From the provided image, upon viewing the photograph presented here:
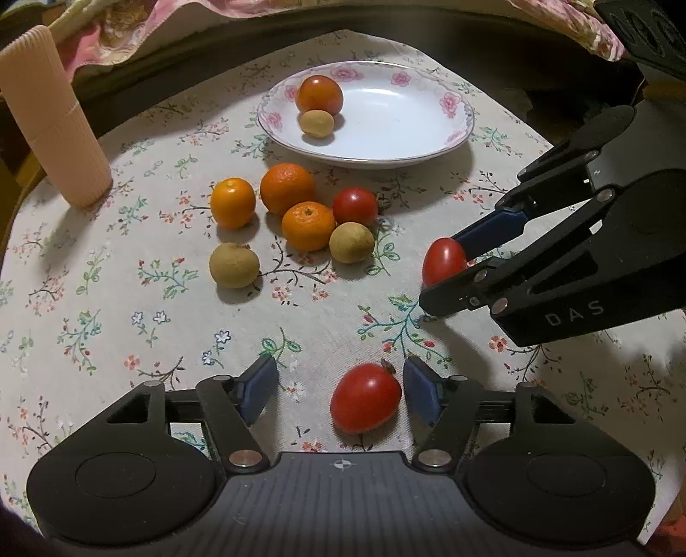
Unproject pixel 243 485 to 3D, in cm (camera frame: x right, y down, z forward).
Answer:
(-1.8, 3.6, 4.9)

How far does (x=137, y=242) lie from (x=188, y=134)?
14.2 centimetres

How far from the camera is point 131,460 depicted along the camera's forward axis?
0.158 feet

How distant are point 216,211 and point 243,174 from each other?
0.06 meters

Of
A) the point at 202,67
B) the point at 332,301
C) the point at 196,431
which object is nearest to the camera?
the point at 196,431

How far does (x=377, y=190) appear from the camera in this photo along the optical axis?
0.734 ft

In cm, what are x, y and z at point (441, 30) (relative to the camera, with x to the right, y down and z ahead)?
(15.9, -41.4, 37.1)

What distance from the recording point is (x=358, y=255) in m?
0.18

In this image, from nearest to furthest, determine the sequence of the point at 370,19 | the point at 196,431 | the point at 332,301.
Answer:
the point at 196,431 → the point at 332,301 → the point at 370,19

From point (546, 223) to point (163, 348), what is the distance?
0.925 ft

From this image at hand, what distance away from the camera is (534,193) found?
13.7cm

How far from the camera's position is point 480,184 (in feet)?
0.74

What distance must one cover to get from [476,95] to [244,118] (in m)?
0.26

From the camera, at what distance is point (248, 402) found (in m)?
0.11

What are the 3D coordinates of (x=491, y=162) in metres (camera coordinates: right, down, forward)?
(0.130, -0.110, 0.243)

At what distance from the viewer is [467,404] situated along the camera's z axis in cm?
8.7

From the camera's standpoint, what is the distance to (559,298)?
7.9 centimetres

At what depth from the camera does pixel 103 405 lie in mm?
145

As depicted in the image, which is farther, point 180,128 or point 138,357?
point 180,128

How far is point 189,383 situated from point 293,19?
40.5cm

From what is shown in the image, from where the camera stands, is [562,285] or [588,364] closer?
[562,285]

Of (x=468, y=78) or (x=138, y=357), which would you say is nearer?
(x=138, y=357)
